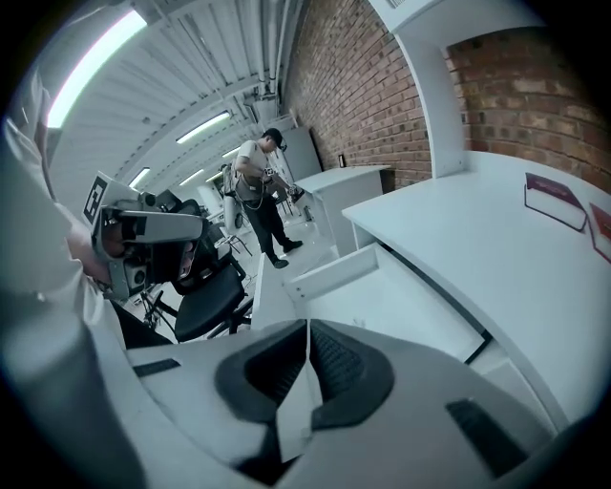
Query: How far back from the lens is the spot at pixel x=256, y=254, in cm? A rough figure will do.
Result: 218
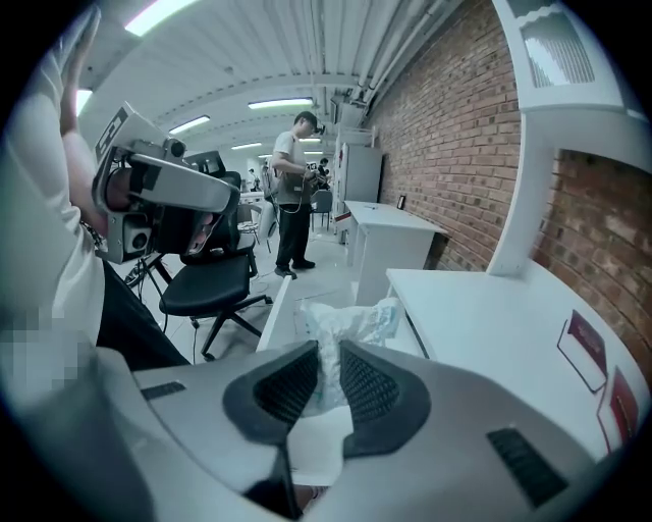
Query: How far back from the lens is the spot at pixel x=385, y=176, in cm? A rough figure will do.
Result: 196
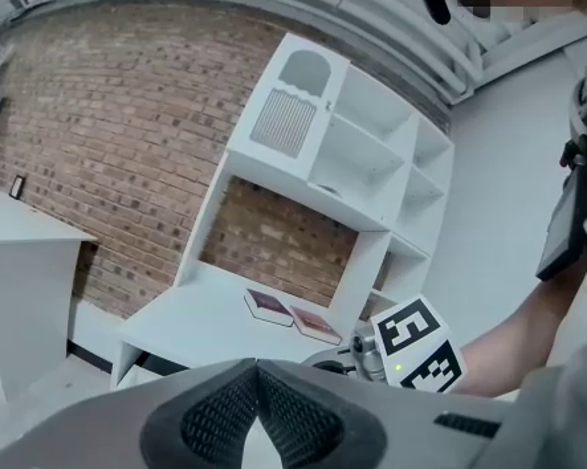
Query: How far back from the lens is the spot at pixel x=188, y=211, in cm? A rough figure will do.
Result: 89
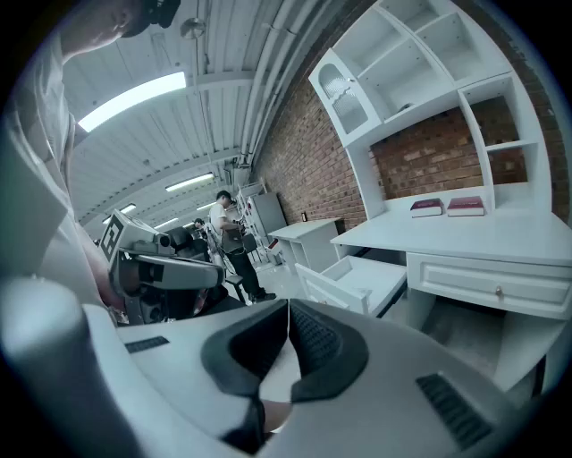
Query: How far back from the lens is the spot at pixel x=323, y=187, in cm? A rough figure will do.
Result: 156
